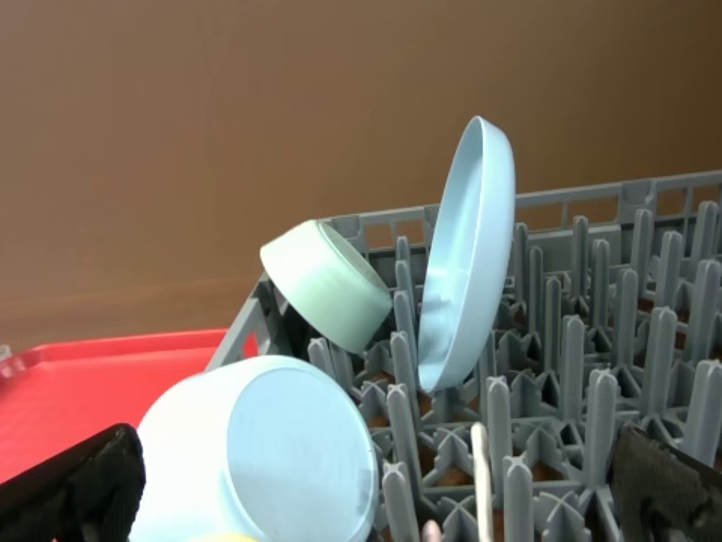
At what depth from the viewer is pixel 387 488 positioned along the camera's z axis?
0.712 ft

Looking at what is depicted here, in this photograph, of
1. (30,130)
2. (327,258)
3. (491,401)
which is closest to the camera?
(491,401)

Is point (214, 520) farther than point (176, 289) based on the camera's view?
No

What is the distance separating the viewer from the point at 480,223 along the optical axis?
25.3 centimetres

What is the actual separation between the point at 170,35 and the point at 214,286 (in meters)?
0.305

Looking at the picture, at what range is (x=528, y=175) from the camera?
590mm

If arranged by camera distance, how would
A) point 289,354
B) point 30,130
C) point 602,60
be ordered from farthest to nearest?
point 30,130 → point 602,60 → point 289,354

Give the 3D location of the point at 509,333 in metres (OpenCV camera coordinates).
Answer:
(0.121, 0.051, 0.394)

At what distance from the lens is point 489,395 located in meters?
0.254

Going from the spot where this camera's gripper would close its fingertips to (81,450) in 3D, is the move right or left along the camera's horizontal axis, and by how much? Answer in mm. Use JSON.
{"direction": "left", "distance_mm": 48}

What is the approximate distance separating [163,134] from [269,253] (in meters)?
0.323

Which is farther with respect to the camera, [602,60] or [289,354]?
[602,60]

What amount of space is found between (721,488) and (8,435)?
52.1 centimetres

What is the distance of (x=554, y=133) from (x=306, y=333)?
0.378 metres

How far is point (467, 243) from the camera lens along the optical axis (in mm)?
392

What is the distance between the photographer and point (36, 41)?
56.6cm

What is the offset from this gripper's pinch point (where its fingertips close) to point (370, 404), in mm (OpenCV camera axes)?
(5, 64, 267)

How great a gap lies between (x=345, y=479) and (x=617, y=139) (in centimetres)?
52.3

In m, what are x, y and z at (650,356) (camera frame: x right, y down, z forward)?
(0.182, 0.053, 0.300)

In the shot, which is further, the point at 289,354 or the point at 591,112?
the point at 591,112

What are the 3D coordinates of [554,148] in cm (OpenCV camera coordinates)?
(23.1, -14.6, 57.4)

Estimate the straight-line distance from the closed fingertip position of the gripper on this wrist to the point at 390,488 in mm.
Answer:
137

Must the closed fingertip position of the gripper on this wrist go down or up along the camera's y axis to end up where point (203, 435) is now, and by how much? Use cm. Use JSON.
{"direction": "down", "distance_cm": 3.1}

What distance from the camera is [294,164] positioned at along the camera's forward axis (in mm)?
606

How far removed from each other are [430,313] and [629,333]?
151 mm

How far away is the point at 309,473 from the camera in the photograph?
0.703ft

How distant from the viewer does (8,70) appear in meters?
0.581
